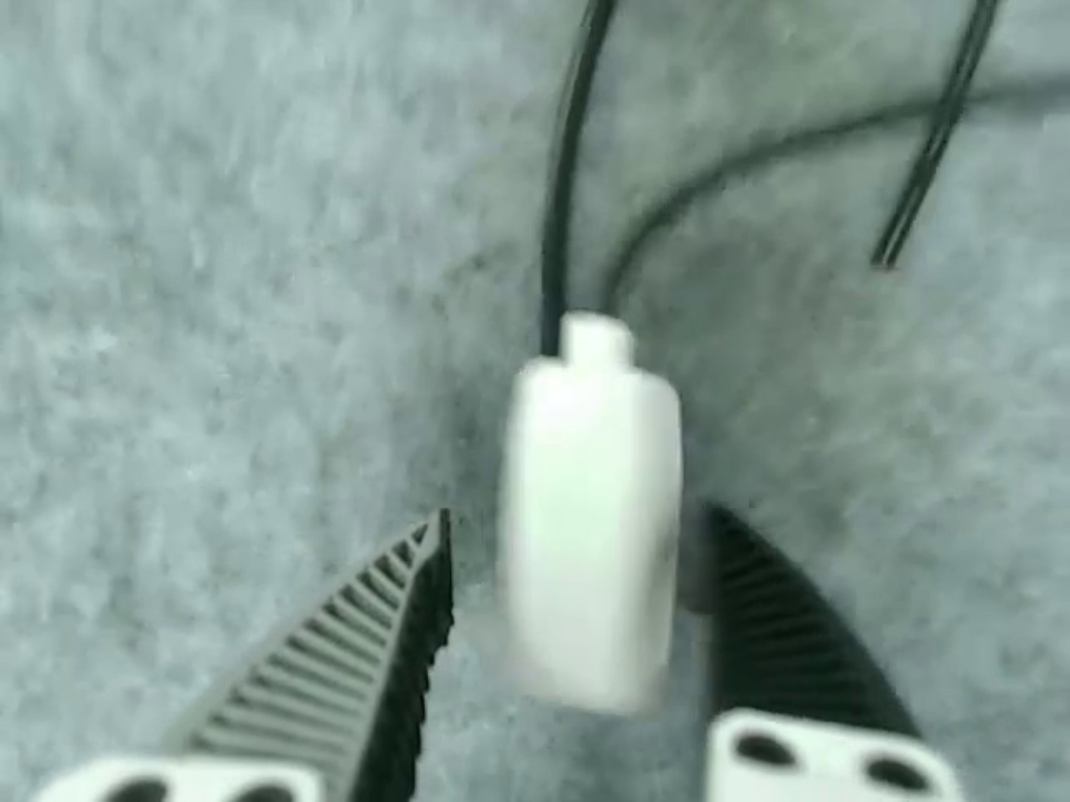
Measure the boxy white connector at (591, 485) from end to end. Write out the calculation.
Real size: about 5.8 cm
Endpoints: (578, 706), (602, 316)
Size in pixels = sqrt((602 - 578)^2 + (706 - 316)^2) = 391 px
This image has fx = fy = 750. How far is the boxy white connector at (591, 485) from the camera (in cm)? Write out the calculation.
Distance = focal length * real size / size in pixels = 750 * 5.8 / 391 = 11.1 cm
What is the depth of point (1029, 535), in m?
0.14
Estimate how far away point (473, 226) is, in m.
0.13
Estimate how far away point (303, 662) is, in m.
0.09
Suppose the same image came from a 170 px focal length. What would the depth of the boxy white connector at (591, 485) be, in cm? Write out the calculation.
Distance = focal length * real size / size in pixels = 170 * 5.8 / 391 = 2.5 cm
